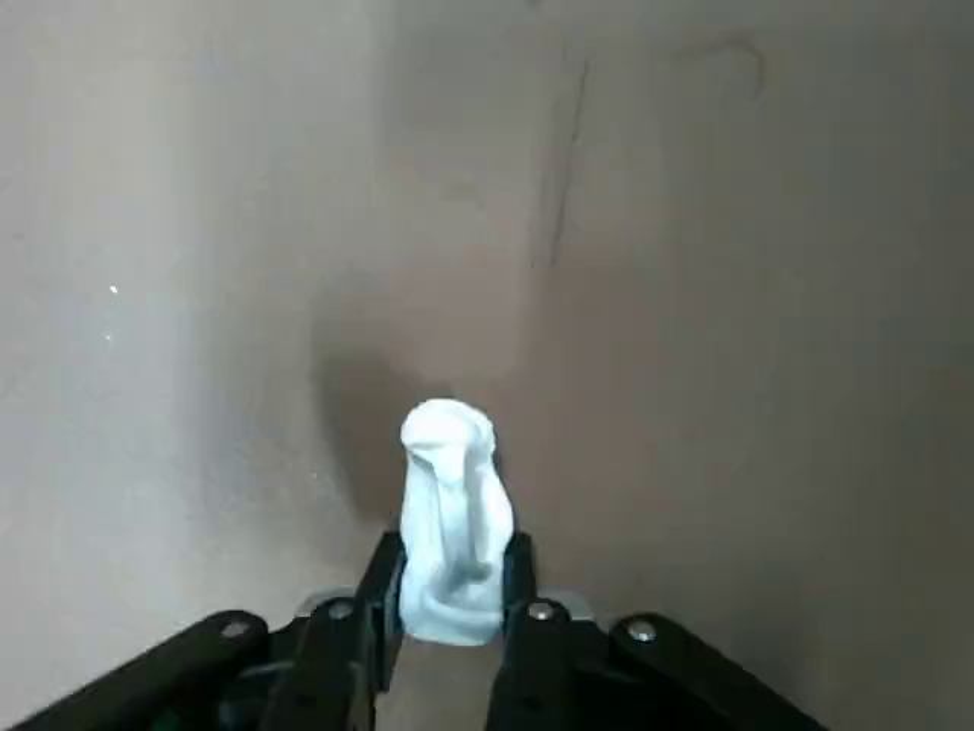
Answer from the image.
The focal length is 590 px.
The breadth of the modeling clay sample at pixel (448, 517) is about 0.027m.
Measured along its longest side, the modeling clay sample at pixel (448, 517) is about 0.059m.
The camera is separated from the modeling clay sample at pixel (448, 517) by 0.136m.
